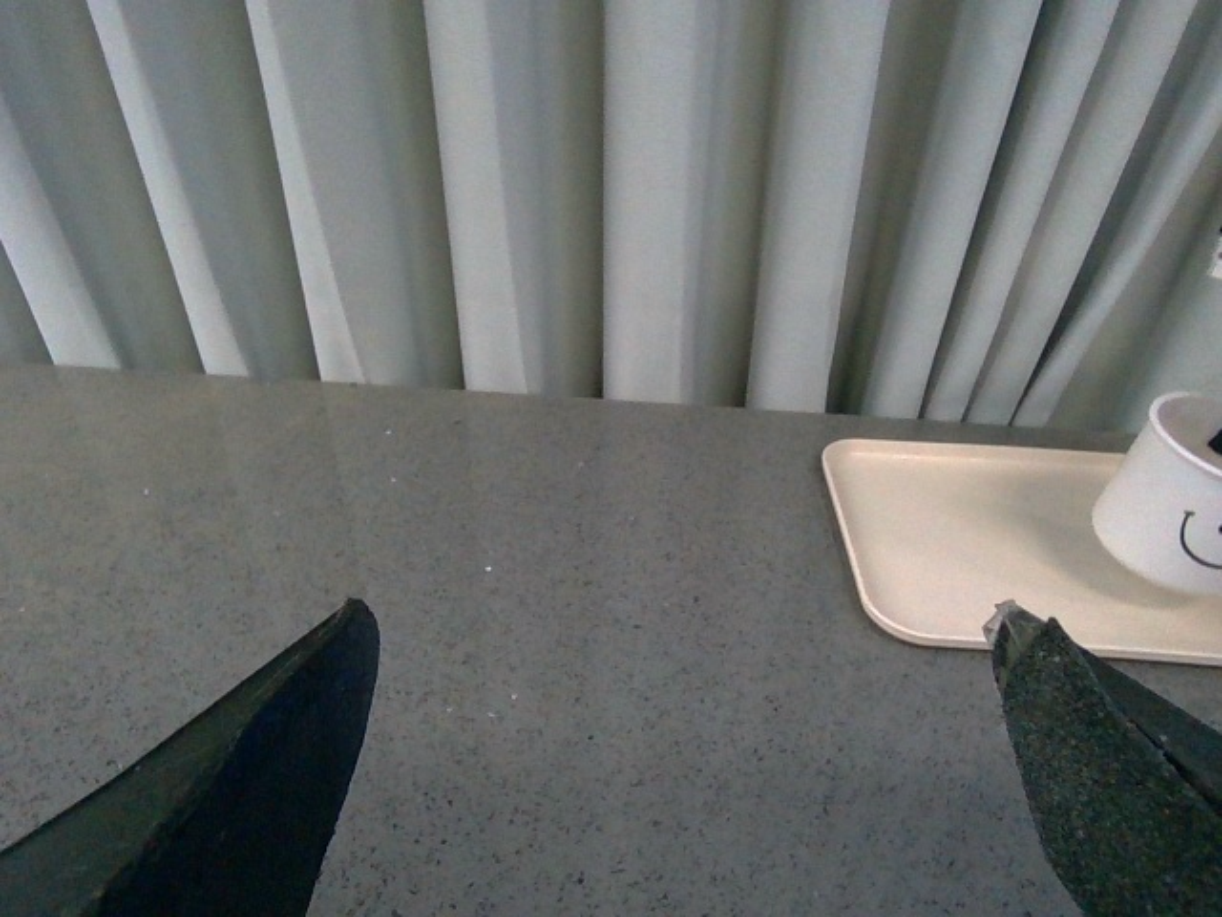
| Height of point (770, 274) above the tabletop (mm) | 118 |
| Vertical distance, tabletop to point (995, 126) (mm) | 240 |
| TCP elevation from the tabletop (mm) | 233 |
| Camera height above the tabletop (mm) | 304 |
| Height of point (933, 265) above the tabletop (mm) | 139 |
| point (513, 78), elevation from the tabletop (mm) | 260 |
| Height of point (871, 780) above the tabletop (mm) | 0 |
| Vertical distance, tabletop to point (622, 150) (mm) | 213 |
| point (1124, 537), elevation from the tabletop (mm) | 63 |
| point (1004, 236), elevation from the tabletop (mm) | 165 |
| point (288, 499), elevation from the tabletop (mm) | 0 |
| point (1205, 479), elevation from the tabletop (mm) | 111 |
